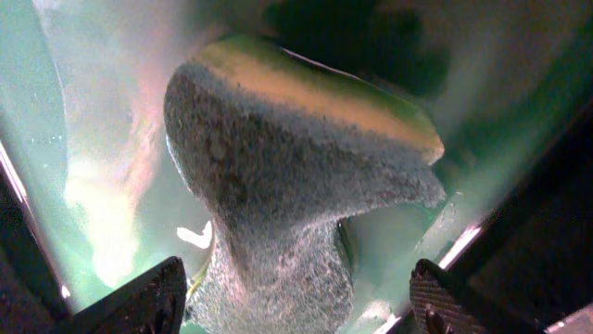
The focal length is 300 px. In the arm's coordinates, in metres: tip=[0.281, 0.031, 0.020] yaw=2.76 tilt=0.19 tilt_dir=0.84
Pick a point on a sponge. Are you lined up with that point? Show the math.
Sponge: at (296, 176)
Where the gripper would land: (295, 271)
Error right in the picture ≈ 0.000 m
Error up in the picture ≈ 0.040 m
Picture right, in the arm's axes = (cos(yaw), sin(yaw)) = (cos(2.76), sin(2.76)) = (-0.928, 0.372)
Picture up, in the arm's axes = (-sin(yaw), cos(yaw)) = (-0.372, -0.928)
Move = error right × picture right + error up × picture up = 0.000 × (-0.928, 0.372) + 0.040 × (-0.372, -0.928) = (-0.015, -0.037) m
New position = tip + move = (0.281, 0.031) + (-0.015, -0.037) = (0.266, -0.006) m
Length of the move = √((-0.015)² + (-0.037)²) = 0.040 m
Lined up (within 0.02 m)? 0.040 ≥ 0.02, so no
